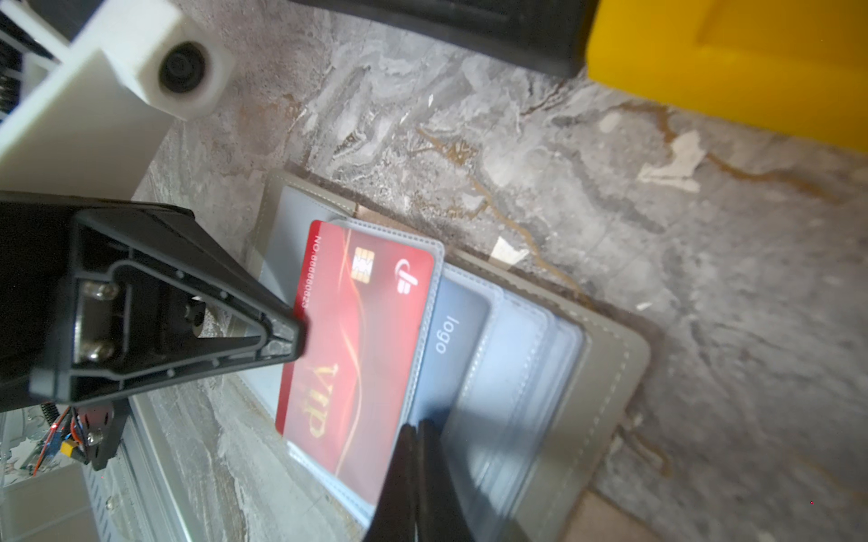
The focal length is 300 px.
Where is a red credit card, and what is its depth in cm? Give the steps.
Position in the image: (366, 275)
Edges: (323, 467), (374, 236)
Span in pixels = √((374 - 323)² + (467 - 236)²) = 237 px
Real span ≈ 8.4 cm
Depth = focal length × real span / span in pixels = 300 × 8.4 / 237 = 10.6 cm
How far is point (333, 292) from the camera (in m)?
0.11
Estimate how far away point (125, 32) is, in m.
0.10
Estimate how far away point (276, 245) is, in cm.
15.1
